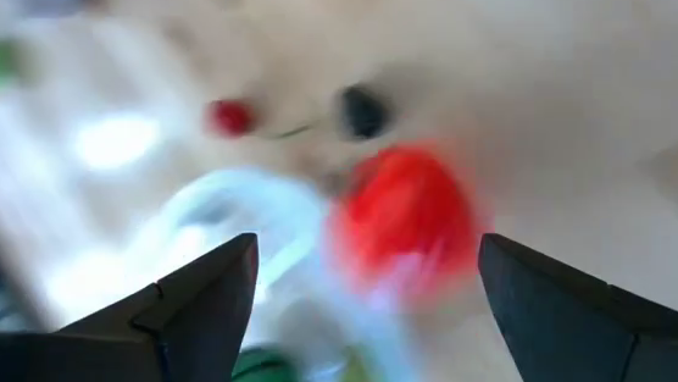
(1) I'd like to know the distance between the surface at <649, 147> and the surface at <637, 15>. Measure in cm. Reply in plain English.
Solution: Just about 4.5 centimetres.
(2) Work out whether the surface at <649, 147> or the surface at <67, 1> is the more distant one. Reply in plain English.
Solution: The surface at <67, 1> is farther.
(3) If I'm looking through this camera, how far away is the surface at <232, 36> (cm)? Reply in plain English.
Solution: The depth is 22.1 centimetres.
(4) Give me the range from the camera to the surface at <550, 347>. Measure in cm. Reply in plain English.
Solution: Roughly 7.8 centimetres.
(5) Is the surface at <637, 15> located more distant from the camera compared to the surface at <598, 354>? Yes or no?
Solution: Yes.
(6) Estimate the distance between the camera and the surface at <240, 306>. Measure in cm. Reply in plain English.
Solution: That's 9.2 centimetres.
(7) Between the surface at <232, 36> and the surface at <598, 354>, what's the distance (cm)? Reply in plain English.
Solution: My estimate is 21.9 centimetres.
